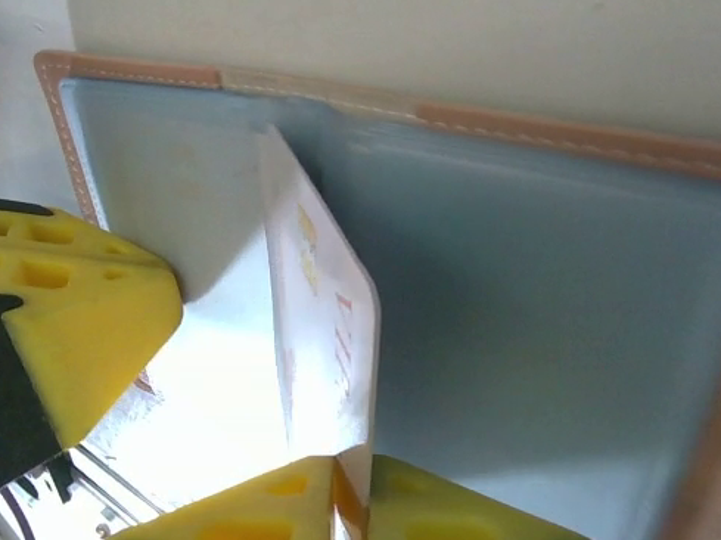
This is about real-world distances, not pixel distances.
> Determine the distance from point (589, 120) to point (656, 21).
The direct distance between point (589, 120) and point (656, 21) works out to 1.3 cm.
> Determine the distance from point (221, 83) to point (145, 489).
The direct distance between point (221, 83) and point (145, 489) works out to 19.7 cm.
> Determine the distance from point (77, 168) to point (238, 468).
The direct distance between point (77, 168) and point (238, 468) works out to 10.0 cm.
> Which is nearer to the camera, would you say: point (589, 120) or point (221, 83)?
In the comparison between point (589, 120) and point (221, 83), the closer to the camera is point (589, 120).
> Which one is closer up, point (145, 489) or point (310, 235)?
The nearer to the camera, of point (145, 489) and point (310, 235), is point (310, 235).
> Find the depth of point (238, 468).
Point (238, 468) is at a depth of 17.9 cm.
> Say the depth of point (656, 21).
In camera coordinates, point (656, 21) has a depth of 6.7 cm.
